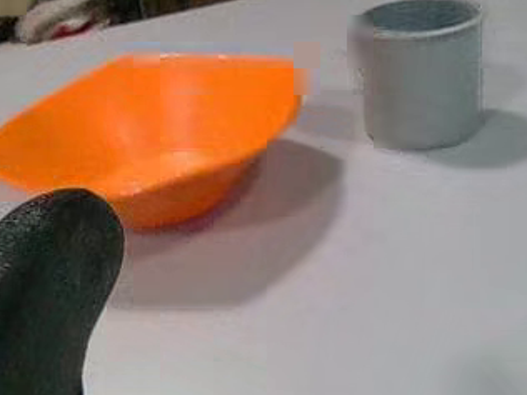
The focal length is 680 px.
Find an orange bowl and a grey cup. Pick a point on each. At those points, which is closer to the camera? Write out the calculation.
Orange bowl: pixel (142, 125), depth ~ 46.3 cm
Grey cup: pixel (419, 65), depth ~ 39.9 cm
Compare the depths: 39.9 < 46.3
Closer to the camera: grey cup
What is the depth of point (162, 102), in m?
0.468
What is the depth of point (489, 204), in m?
0.372
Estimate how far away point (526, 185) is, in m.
0.381
